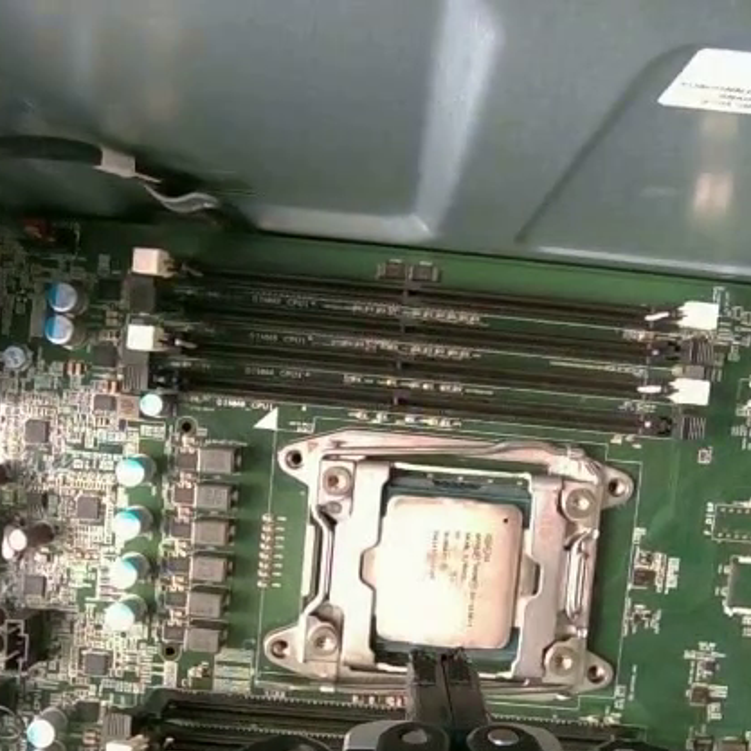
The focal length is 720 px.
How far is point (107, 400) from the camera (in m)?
0.207
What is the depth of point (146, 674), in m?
0.213
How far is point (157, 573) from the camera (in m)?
0.211
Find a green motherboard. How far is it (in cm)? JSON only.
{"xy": [732, 524], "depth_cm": 21.3}
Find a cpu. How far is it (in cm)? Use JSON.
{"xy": [445, 568], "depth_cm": 20.4}
